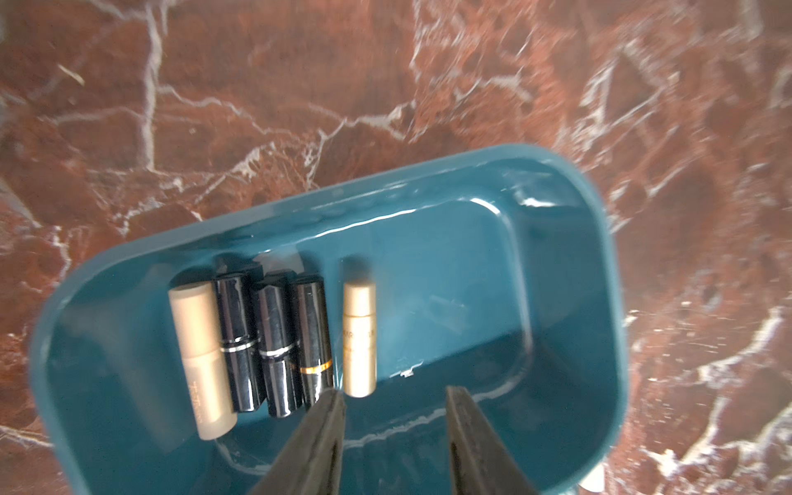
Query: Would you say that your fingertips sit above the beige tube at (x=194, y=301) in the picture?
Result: no
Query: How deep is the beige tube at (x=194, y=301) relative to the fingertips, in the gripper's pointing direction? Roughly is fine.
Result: 0.06 m
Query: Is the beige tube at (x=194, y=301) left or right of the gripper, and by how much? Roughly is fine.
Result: 0.11 m left
